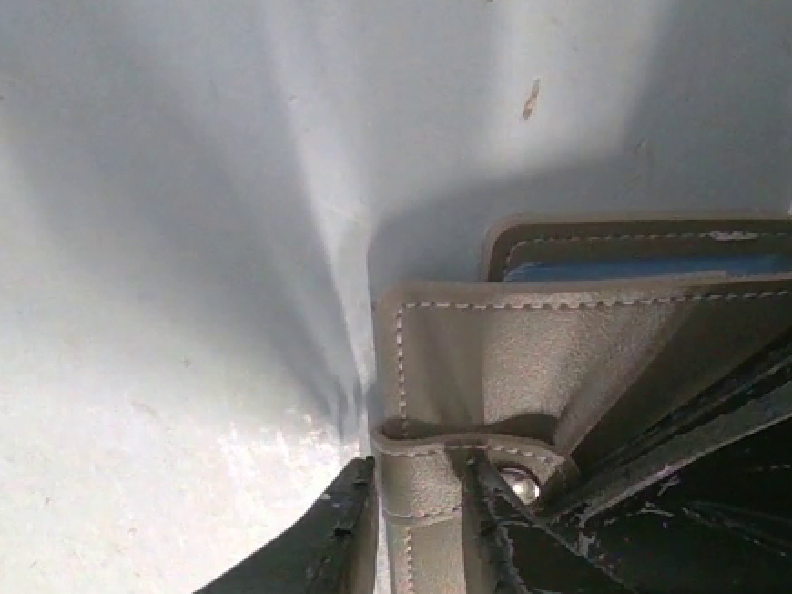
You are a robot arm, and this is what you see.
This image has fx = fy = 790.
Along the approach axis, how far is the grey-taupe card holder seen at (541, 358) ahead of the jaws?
0.3 in
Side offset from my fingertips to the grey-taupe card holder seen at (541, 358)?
right by 0.8 in
